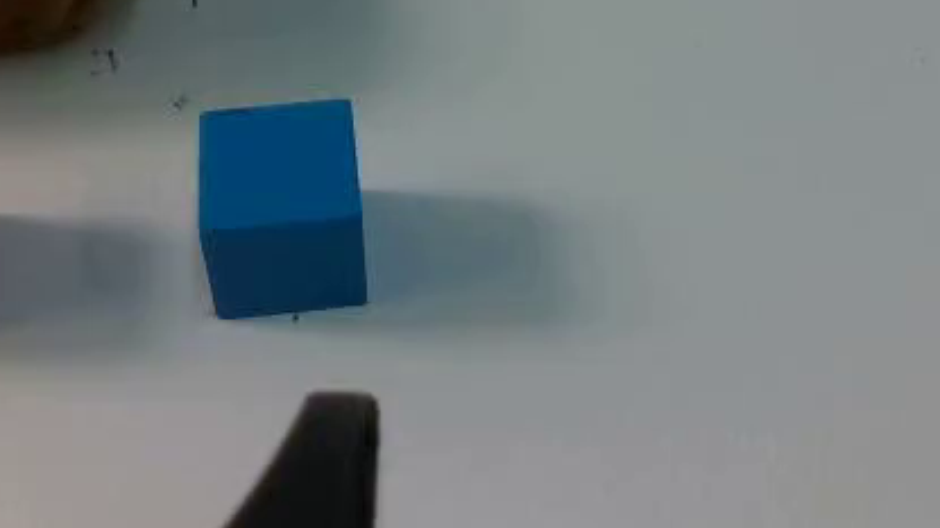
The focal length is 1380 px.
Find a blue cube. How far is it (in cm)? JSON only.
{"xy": [282, 214], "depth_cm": 41.7}
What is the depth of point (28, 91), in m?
0.52
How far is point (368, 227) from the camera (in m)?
0.47
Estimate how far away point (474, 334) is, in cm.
44.7
